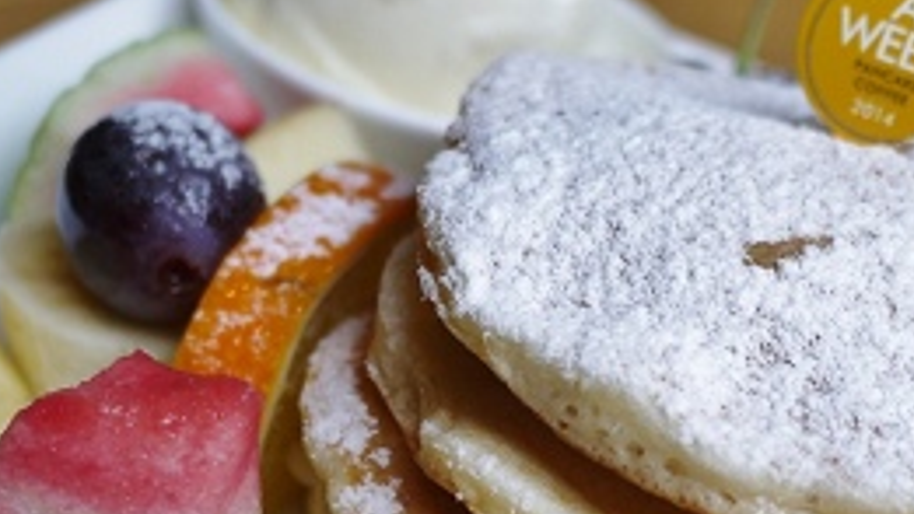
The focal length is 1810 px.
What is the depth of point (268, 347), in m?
0.22
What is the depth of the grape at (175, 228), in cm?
22.4
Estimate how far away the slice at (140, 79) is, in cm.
25.7
